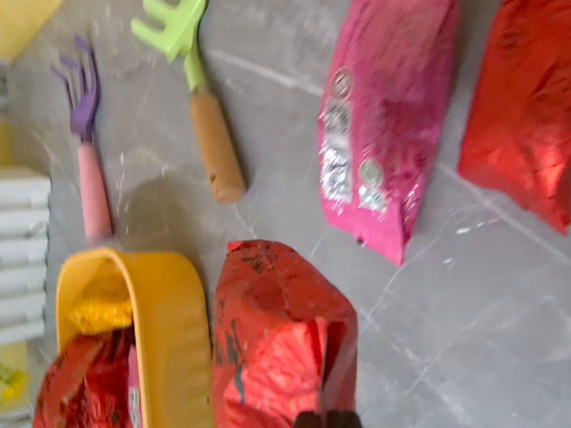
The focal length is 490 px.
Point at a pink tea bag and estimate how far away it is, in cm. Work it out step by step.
Position in the image: (382, 114)
Endpoints: (324, 91), (443, 118)
Apparent span = √((443 − 324)² + (118 − 91)²) = 122 px
Actual span ≈ 6.1 cm
Depth = focal length × actual span / apparent span = 490 × 6.1 / 122 = 24.5 cm
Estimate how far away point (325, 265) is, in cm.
30.4
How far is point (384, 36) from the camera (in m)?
0.236
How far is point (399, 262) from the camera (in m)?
0.248
